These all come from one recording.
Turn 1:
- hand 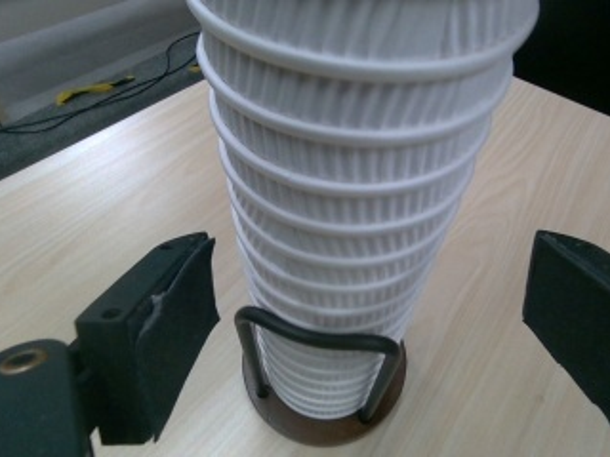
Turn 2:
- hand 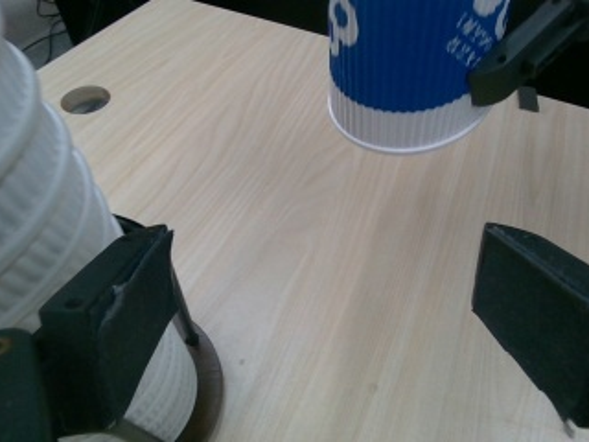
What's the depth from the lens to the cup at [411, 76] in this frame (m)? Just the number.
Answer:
0.149
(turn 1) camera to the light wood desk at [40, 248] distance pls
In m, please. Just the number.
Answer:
0.333
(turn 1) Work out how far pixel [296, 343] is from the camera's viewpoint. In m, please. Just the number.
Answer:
0.171
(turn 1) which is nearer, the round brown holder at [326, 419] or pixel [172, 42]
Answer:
round brown holder at [326, 419]
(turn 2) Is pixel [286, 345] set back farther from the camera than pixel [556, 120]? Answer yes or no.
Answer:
No
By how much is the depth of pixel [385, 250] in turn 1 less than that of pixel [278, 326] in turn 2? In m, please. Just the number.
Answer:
0.154
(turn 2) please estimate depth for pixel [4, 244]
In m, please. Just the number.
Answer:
0.076
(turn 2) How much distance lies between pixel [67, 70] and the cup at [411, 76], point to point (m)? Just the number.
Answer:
0.434
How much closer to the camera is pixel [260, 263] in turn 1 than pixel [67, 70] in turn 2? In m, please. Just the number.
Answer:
0.297
